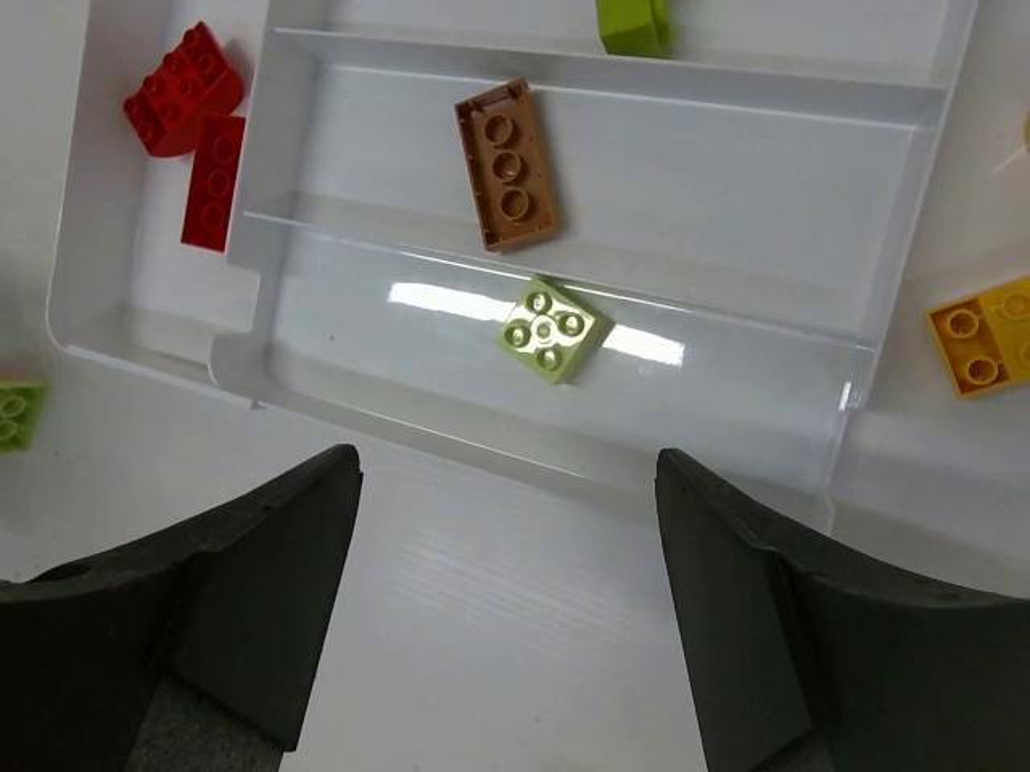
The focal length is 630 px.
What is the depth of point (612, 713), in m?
0.27
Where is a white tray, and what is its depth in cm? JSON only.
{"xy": [742, 177], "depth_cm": 24.1}
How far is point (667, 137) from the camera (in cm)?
24.9
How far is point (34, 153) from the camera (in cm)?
36.8
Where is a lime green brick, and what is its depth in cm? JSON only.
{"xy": [552, 333], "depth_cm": 24.7}
